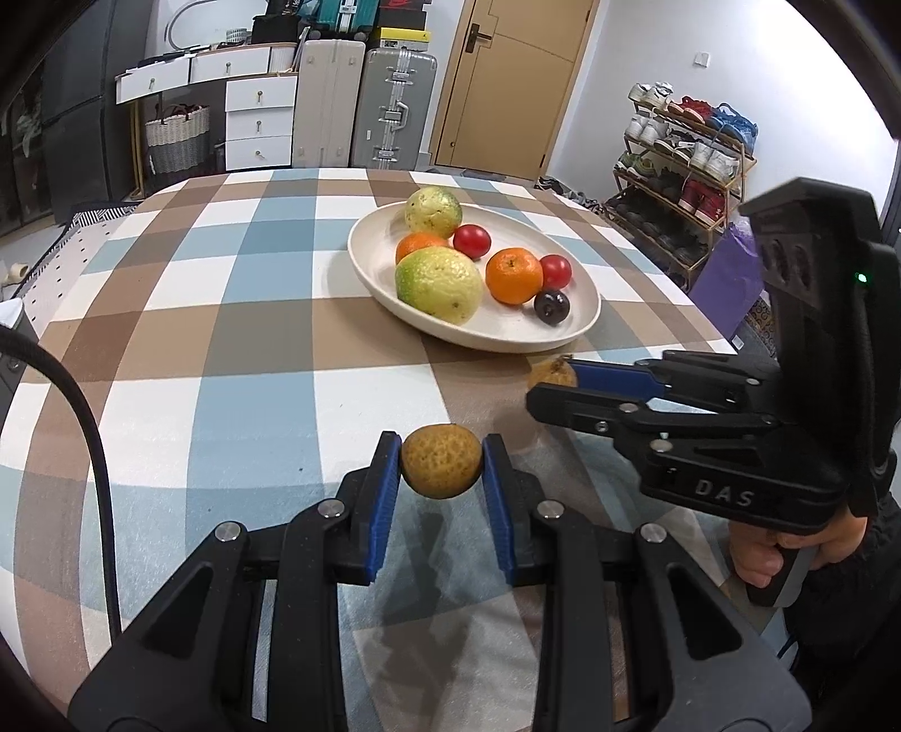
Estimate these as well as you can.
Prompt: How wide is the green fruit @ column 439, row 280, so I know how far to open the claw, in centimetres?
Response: 5.1 cm

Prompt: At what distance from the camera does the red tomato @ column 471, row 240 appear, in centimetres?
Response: 27.2 cm

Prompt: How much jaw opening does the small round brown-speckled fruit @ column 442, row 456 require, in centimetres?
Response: 2.7 cm

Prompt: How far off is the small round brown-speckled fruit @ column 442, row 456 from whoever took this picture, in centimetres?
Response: 10.7 cm

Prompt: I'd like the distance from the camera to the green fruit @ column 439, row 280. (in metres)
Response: 0.182 m

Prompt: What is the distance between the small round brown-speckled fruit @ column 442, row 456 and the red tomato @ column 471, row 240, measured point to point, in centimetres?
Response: 20.8 cm

